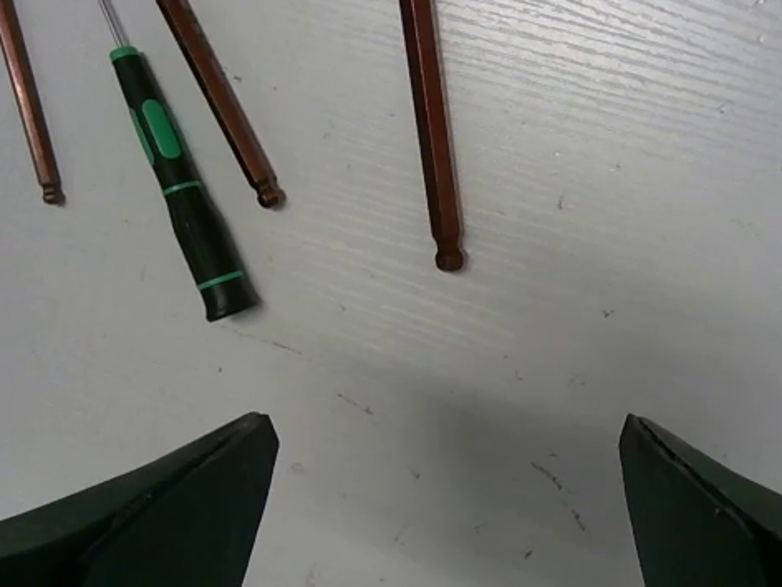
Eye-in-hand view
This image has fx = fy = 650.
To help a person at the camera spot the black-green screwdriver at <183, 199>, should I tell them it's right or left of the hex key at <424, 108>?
left
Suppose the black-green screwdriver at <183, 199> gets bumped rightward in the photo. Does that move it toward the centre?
yes
